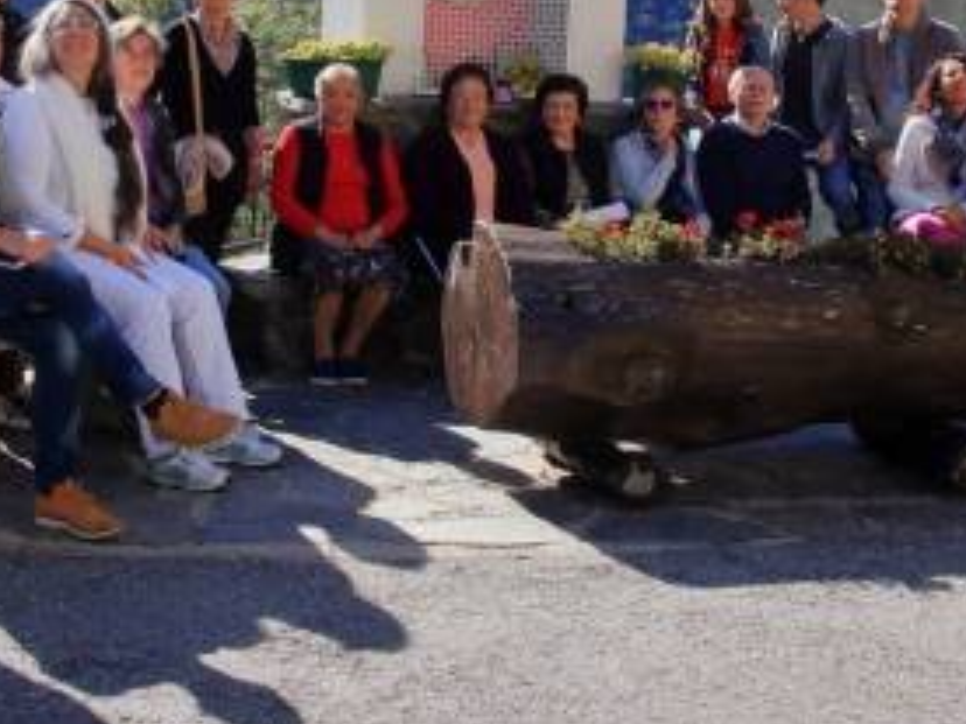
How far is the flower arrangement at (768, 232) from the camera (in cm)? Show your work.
Opposite edges: (720, 237), (808, 241)
Actual size ≈ 29.9 cm
Size in the image = sqrt((808 - 720)^2 + (241 - 237)^2) = 88 px
Focal length ≈ 1880 px
Distance from the camera = focal length * actual size / size in the image = 1880 * 29.9 / 88 = 638.8 cm
